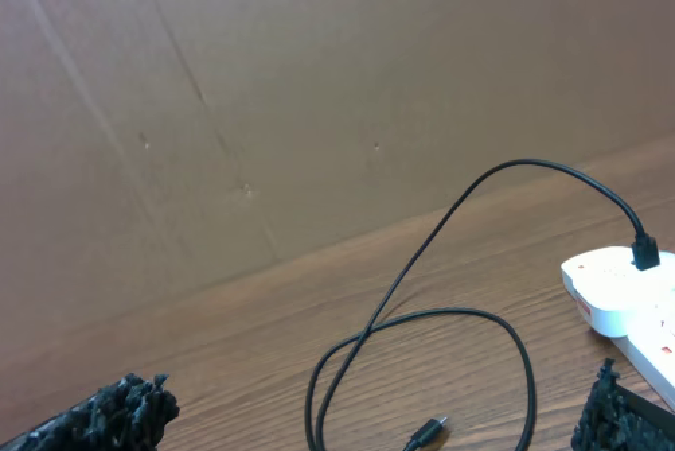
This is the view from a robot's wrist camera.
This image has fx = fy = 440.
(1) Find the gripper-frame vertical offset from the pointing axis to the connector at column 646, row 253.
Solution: 5.7 cm down
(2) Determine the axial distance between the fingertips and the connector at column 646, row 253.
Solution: About 18.7 cm
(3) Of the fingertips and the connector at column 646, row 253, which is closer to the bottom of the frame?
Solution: The fingertips
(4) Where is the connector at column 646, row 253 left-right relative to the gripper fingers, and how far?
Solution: 17.8 cm right
